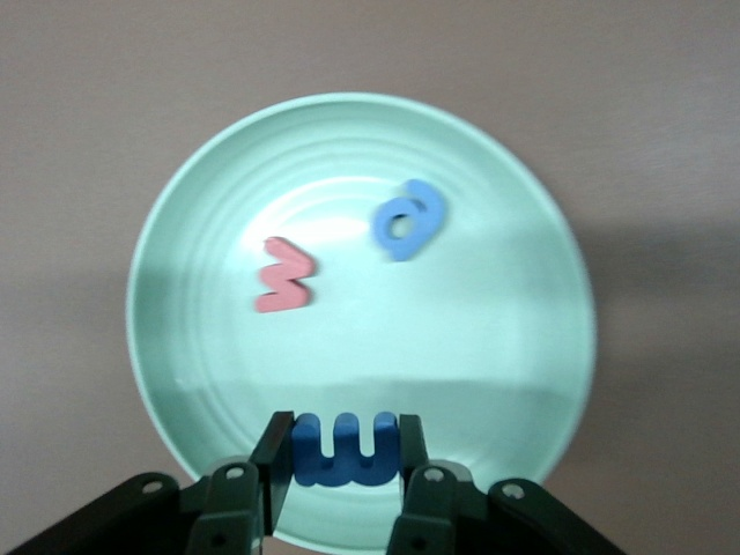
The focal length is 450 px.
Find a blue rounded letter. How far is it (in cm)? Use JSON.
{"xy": [409, 220], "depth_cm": 19.6}
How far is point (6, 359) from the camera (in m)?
0.251
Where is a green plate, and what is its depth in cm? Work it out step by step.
Location: (149, 289)
Edge pixels: (130, 277), (591, 299)
Size in the image = sqrt((591 - 130)^2 + (299 - 277)^2) = 462 px
Real size: about 19.4 cm
Distance from the camera = focal length * real size / size in the image = 450 * 19.4 / 462 = 18.9 cm
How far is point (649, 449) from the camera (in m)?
0.199
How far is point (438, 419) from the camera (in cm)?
20.8
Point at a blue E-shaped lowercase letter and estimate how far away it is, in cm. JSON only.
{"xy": [345, 448], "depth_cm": 14.9}
